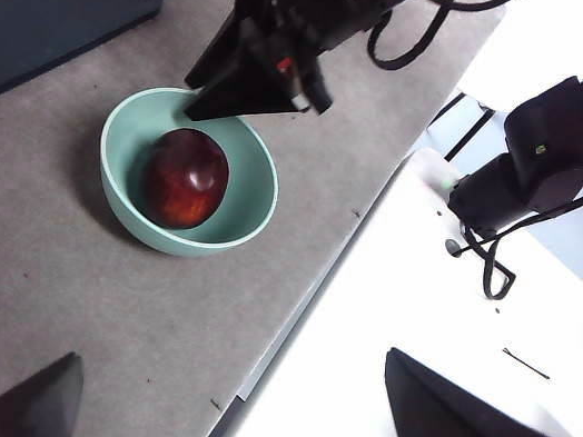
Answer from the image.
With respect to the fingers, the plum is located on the left.
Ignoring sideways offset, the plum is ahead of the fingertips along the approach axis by 20.5 centimeters.
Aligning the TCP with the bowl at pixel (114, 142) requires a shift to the left.
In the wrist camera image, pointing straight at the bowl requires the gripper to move up.
